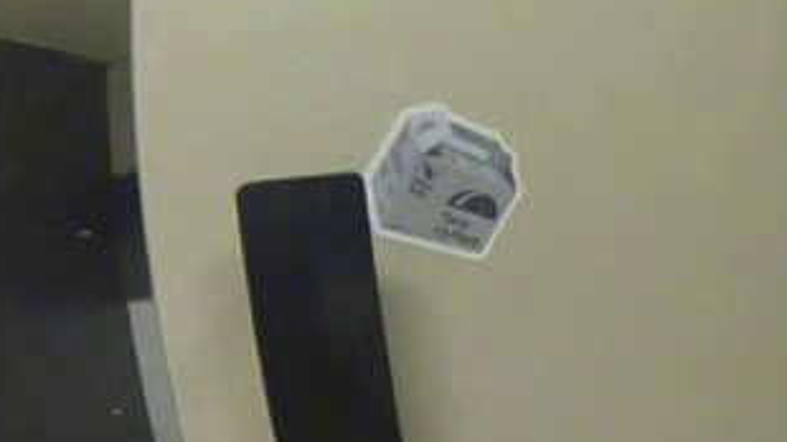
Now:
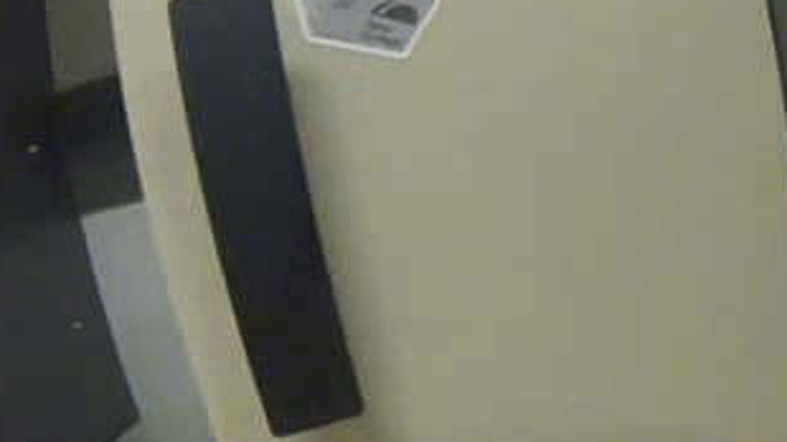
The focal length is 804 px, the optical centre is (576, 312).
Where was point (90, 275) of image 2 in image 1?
[132, 361]
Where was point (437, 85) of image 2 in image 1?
[476, 283]
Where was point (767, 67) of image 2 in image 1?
out of view
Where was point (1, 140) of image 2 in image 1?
[54, 222]
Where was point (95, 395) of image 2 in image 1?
out of view
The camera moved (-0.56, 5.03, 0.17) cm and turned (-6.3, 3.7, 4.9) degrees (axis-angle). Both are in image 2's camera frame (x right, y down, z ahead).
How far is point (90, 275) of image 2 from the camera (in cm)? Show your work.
Same point in image 1: (132, 361)
Lens distortion: too large to triangulate
Depth by eye ≈ 61.9 cm
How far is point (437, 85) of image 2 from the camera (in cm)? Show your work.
Same point in image 1: (476, 283)
Lens distortion: too large to triangulate
Depth by eye ≈ 25.7 cm
